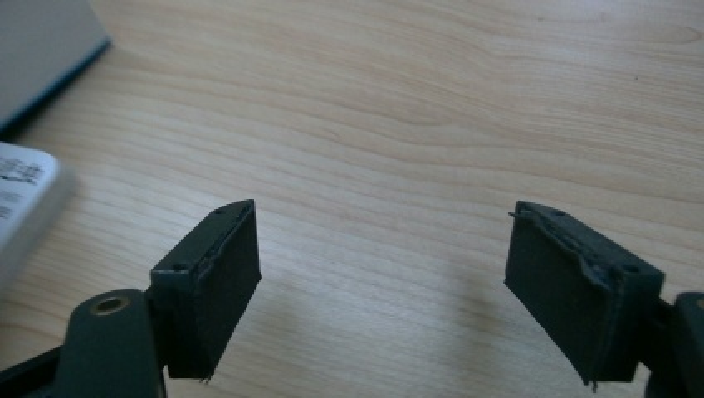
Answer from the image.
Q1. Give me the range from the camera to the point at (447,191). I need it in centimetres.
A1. 13.4

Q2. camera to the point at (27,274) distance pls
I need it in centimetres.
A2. 12.0

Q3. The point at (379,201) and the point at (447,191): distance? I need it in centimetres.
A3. 2.6

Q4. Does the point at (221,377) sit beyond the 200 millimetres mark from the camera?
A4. No.

